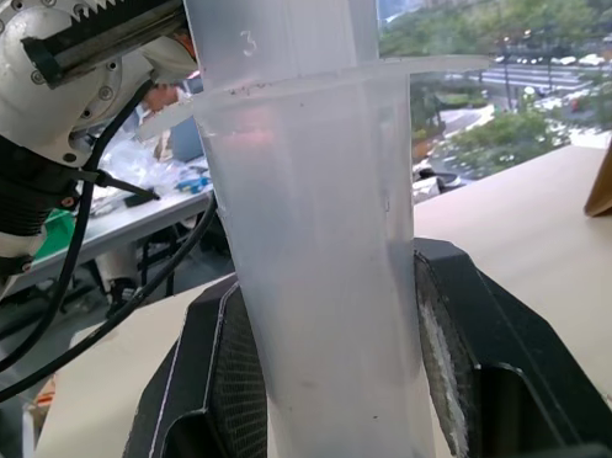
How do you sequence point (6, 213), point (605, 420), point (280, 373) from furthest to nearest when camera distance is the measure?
point (6, 213), point (280, 373), point (605, 420)

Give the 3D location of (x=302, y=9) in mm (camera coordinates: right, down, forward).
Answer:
(-1, -33, 75)

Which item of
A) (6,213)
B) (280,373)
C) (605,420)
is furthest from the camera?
(6,213)

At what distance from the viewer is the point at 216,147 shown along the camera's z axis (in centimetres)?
7.8

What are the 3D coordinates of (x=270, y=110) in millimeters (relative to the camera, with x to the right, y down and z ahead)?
(-5, -18, 74)

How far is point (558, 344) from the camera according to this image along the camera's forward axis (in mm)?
65

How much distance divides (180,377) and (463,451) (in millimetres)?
41

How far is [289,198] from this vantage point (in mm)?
77

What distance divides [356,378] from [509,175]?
2.377 feet

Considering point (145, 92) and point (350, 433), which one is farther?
point (145, 92)

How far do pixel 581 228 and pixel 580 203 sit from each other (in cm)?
7.6

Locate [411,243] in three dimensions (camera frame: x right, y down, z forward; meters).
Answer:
(0.019, 0.003, 0.087)

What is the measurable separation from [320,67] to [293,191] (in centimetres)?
2.0

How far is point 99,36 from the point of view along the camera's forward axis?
0.11 m

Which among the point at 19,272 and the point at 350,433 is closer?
the point at 350,433

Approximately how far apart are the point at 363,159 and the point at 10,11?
18.2 cm

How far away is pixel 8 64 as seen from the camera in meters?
0.19

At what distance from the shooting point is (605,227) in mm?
532

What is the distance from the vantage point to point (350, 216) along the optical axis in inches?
3.08

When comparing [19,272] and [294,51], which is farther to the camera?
[19,272]

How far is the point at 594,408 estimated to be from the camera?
62 mm

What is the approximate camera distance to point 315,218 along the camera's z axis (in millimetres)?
78
